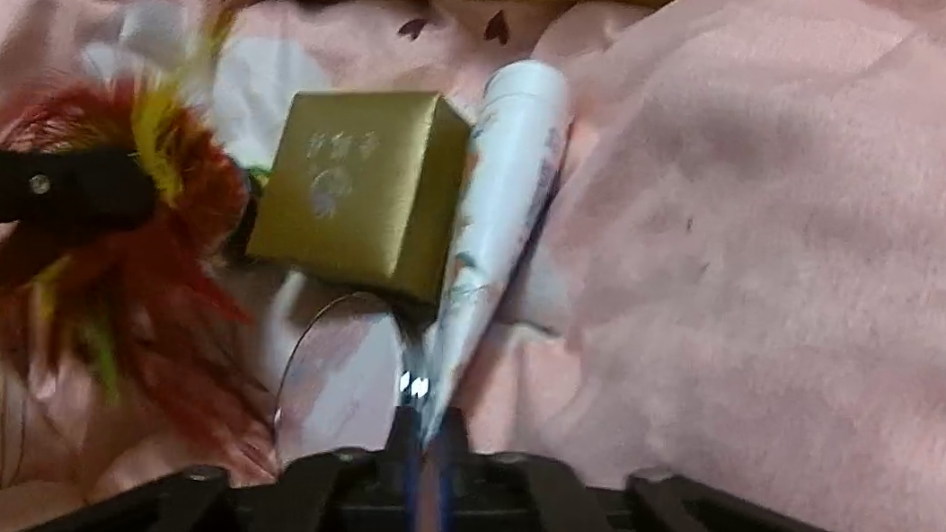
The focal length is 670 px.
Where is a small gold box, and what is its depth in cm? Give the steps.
Position in the image: (359, 199)
Endpoints: (340, 282), (385, 93)
Apparent span = sqrt((385 - 340)**2 + (282 - 93)**2) = 194 px
Actual span ~ 6.0 cm
Depth = focal length * actual span / apparent span = 670 * 6.0 / 194 = 20.7 cm
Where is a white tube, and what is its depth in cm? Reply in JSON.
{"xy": [519, 138], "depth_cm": 18.3}
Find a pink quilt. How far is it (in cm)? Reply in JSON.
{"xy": [844, 269], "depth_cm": 9.6}
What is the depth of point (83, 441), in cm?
22.4
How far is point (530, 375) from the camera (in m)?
0.16
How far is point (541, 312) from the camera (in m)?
0.17
